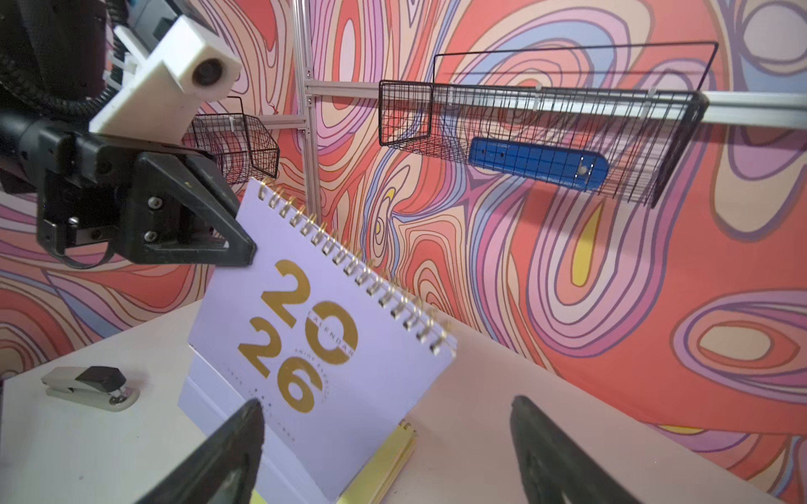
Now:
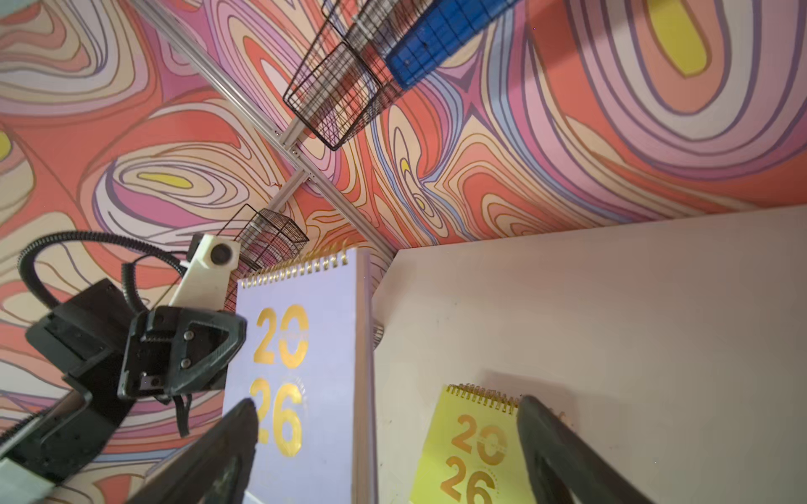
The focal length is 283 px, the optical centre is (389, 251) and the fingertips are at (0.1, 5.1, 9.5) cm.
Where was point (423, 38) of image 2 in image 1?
[507, 152]
